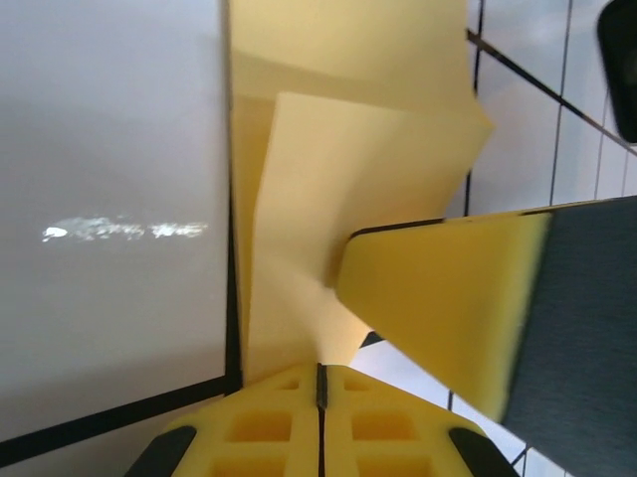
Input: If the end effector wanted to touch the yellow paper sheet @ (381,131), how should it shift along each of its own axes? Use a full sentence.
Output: Move 0.6 inches to the right, 2.1 inches up and 1.4 inches forward.
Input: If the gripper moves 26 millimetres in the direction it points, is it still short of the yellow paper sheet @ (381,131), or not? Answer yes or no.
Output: yes
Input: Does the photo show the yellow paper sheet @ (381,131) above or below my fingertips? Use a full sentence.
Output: In the photo, the yellow paper sheet @ (381,131) is above the fingertips.
